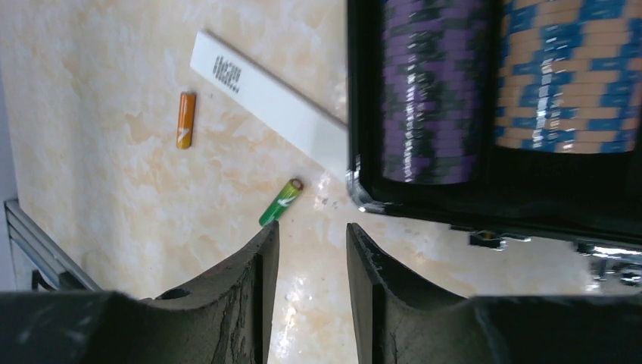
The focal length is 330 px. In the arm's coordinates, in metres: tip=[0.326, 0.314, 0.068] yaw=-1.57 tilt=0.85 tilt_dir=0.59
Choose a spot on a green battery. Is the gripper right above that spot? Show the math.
Green battery: pixel (293, 187)
Spot straight below the gripper: (361, 205)
Gap right in the picture ≈ -0.044 m
Gap up in the picture ≈ 0.007 m
Picture right, in the arm's axes = (cos(yaw), sin(yaw)) = (cos(-1.57), sin(-1.57)) = (0.001, -1.000)
Picture up, in the arm's axes = (-sin(yaw), cos(yaw)) = (1.000, 0.001)
Move = gap right × picture right + gap up × picture up = -0.044 × (0.001, -1.000) + 0.007 × (1.000, 0.001) = (0.007, 0.044) m
Target = tip + move = (0.326, 0.314) + (0.007, 0.044) = (0.333, 0.358) m
Length of the move = √(0.007² + 0.044²) = 0.045 m
Lined up (within 0.02 m)? 0.045 ≥ 0.02, so no
